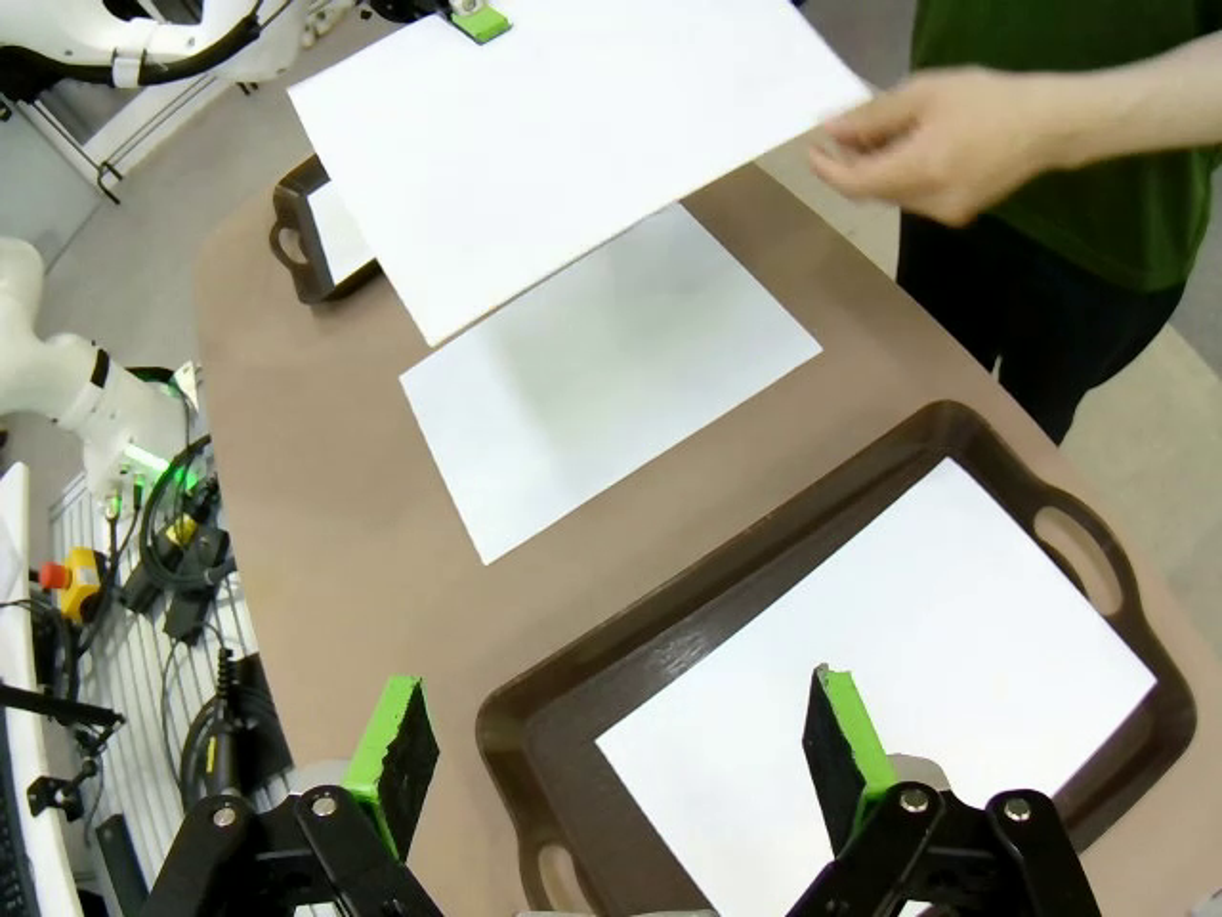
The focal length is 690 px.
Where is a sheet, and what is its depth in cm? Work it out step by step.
Location: (655, 335)
Edges: (441, 470), (749, 274)
Size in pixels = sqrt((749 - 441)^2 + (470 - 274)^2) = 365 px
Physical size ≈ 29.3 cm
Distance = focal length * physical size / size in pixels = 690 * 29.3 / 365 = 55.4 cm
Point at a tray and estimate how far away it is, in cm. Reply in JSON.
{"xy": [541, 725], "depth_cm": 42.7}
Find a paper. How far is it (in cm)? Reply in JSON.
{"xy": [990, 673], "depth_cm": 36.4}
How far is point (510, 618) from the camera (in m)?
0.47
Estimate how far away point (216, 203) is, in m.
2.74
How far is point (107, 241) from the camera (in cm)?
308.5
